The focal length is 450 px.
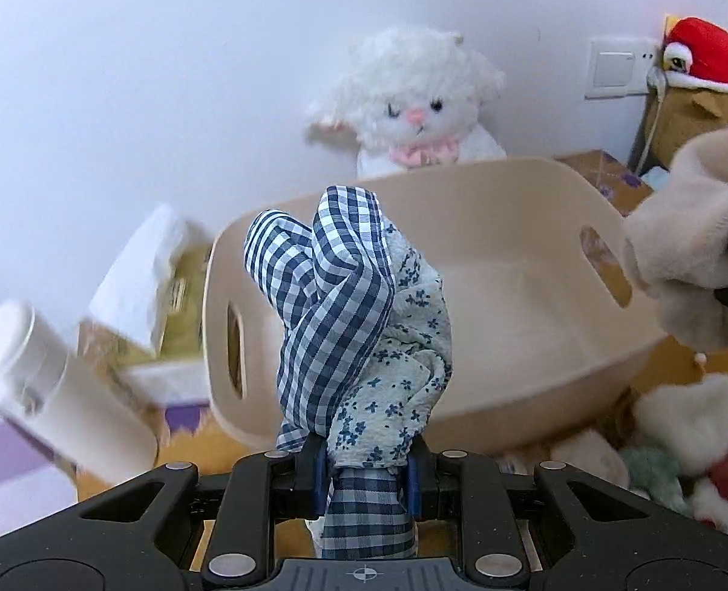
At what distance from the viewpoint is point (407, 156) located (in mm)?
360

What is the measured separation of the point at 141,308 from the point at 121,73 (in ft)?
0.66

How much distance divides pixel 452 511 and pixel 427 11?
1.394 ft

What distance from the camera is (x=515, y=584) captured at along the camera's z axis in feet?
0.18

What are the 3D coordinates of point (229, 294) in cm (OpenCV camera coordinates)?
(-9.8, -0.2, 33.0)

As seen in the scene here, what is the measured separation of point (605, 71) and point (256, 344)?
0.51 metres

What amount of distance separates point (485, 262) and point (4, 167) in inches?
17.89

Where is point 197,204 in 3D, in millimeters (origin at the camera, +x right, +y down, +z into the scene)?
(-161, -92, 429)

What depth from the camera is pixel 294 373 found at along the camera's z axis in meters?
0.12

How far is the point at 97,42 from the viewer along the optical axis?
0.29 m

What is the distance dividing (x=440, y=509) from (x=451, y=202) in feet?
1.00

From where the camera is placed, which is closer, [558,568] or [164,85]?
[558,568]

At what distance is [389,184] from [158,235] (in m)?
0.19

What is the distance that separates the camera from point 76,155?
0.34 metres

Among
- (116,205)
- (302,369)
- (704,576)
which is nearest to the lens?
(704,576)

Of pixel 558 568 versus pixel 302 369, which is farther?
pixel 302 369

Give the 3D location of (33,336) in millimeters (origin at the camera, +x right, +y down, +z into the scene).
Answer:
(-190, 18, 217)

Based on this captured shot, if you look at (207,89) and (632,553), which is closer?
(632,553)

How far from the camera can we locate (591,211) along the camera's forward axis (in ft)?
1.05

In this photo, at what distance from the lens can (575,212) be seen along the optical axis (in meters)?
0.34

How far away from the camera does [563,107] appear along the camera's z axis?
19.23 inches

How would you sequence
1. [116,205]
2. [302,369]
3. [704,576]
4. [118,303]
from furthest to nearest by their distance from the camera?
[116,205] → [118,303] → [302,369] → [704,576]

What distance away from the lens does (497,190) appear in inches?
14.55
